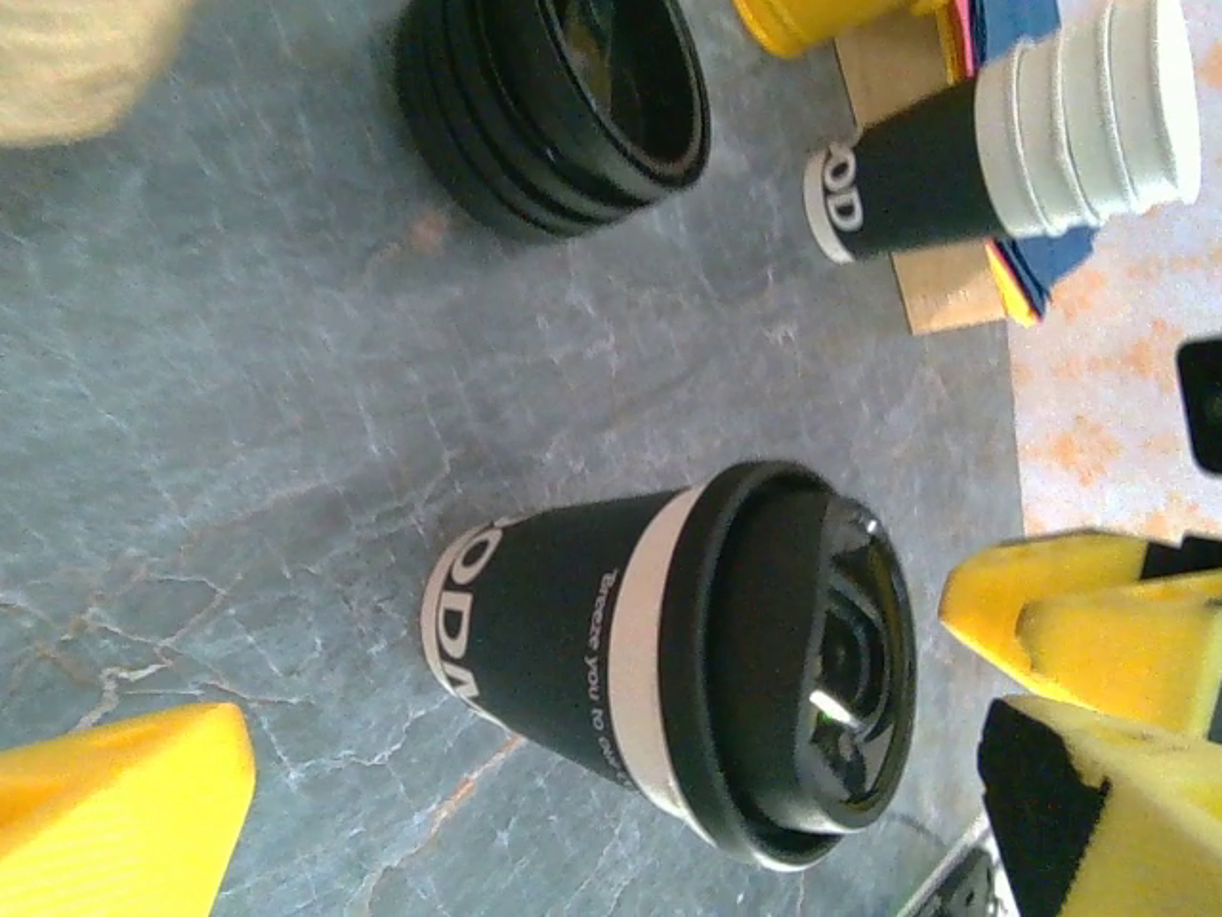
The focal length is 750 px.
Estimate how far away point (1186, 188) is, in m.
0.308
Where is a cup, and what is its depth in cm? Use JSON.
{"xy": [701, 640], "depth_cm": 14.2}
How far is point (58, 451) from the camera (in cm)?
16.8
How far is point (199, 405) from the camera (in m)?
0.189
